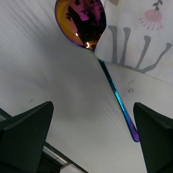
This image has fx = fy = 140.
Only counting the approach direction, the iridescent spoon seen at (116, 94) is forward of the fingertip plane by 2.1 cm.
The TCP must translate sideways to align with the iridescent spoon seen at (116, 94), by 2.7 cm to the right.
